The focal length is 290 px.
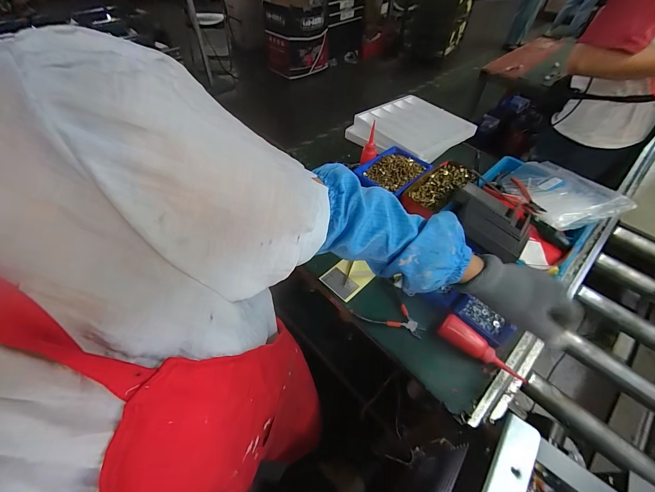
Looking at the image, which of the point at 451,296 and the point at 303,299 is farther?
the point at 303,299

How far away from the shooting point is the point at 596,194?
0.744 metres

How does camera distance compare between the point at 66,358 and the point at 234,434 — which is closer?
the point at 66,358

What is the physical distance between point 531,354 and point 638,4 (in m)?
0.922

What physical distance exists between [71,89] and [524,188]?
94.6cm

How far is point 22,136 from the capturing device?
0.106 meters

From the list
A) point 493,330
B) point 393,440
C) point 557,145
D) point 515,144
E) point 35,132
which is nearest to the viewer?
point 35,132

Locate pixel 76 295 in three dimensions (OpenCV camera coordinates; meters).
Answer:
(-0.105, 0.021, 0.123)

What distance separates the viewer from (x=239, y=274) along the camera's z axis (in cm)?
21.1

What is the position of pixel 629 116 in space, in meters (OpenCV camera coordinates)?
(0.905, -0.389, 0.877)

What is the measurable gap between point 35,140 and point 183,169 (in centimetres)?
5.2

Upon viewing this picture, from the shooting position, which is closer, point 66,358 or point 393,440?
point 66,358

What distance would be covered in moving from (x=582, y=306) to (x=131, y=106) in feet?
4.907

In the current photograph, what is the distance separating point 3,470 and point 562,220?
3.056 feet

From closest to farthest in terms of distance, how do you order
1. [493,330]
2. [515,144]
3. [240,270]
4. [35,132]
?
[35,132] < [240,270] < [493,330] < [515,144]

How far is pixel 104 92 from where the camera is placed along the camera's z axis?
118 mm

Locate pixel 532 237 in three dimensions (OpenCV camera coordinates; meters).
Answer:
(0.495, -0.019, 0.704)

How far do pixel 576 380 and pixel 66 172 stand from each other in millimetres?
1371

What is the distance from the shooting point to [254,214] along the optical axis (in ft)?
0.640

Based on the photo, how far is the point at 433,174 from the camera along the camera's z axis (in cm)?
86.7

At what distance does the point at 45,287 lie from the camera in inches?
4.56

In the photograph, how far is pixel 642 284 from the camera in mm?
759

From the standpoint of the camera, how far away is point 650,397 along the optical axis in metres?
0.578
